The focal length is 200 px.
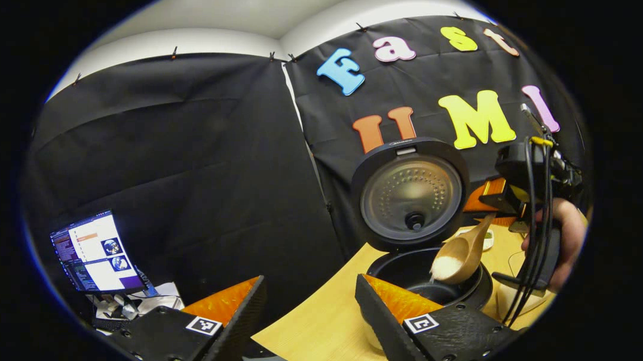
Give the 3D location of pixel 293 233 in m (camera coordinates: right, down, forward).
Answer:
(-0.148, 0.314, 0.951)

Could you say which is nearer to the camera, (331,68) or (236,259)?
(236,259)

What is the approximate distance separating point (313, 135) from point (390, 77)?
56.3 cm

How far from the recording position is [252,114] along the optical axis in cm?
87.2

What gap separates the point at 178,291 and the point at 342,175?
3.393 feet

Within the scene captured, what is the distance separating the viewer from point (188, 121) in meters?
0.649

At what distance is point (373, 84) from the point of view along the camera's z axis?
0.842m

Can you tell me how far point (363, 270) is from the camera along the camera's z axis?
1.712 ft

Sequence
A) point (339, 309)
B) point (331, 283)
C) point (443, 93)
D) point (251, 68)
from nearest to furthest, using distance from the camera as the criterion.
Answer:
point (339, 309) < point (331, 283) < point (443, 93) < point (251, 68)

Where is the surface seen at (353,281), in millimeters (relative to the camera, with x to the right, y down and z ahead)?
(95, 326, 470)

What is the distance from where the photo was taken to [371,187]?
1.058 ft

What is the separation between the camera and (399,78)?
0.765 metres

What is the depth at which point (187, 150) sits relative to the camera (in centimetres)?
64.7

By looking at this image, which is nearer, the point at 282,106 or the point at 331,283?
the point at 331,283

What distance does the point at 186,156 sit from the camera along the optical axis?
0.644m

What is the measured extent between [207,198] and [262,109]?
0.581 metres

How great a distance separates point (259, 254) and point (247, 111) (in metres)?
0.802
